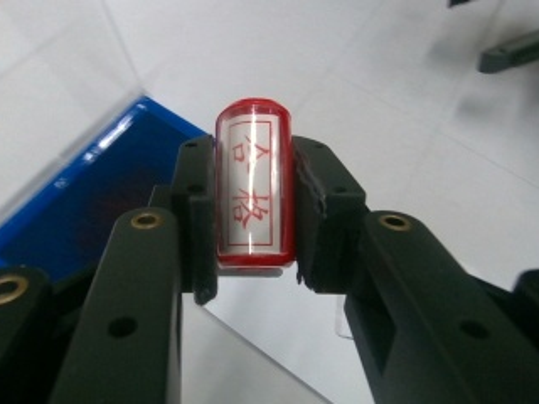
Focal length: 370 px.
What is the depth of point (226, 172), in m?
0.100
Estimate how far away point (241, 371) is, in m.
0.181
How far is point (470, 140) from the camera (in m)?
0.269
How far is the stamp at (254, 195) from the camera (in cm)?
10.0
